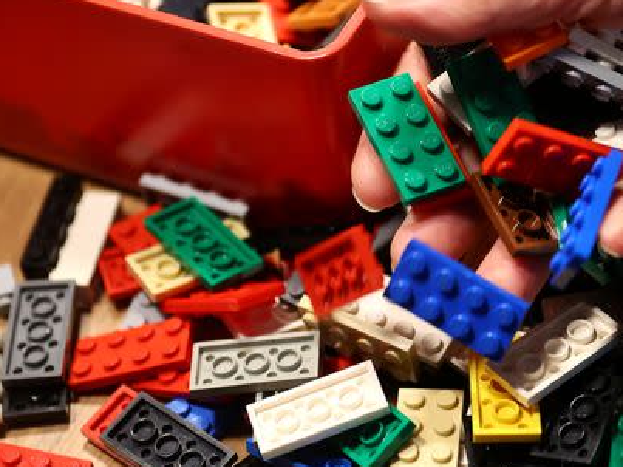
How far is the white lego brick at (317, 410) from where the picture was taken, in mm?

394 millimetres

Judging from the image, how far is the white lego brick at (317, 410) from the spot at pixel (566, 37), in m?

0.10 metres

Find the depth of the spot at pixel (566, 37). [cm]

39 centimetres

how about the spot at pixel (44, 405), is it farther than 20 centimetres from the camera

yes

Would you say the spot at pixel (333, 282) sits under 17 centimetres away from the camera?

no

